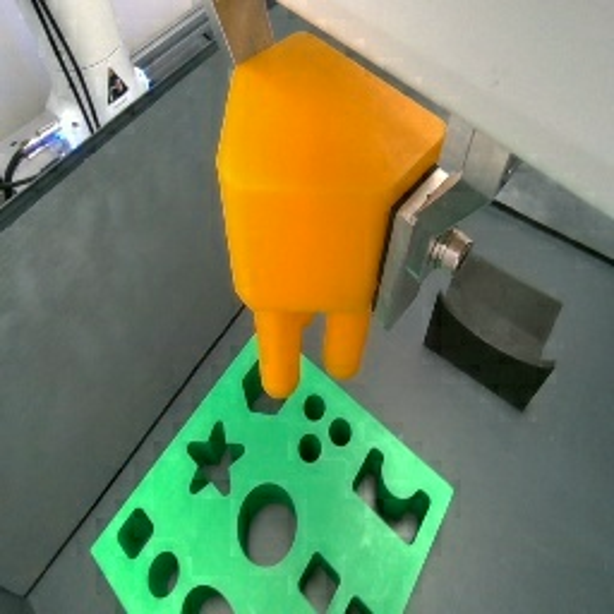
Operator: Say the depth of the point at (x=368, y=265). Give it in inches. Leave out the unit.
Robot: 4.8
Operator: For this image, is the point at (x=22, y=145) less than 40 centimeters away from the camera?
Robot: no
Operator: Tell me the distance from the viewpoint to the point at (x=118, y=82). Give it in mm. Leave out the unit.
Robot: 544
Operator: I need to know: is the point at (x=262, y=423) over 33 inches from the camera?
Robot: no
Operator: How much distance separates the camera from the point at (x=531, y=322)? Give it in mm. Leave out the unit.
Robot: 446
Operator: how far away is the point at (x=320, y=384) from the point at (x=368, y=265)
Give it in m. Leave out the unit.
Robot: 0.274
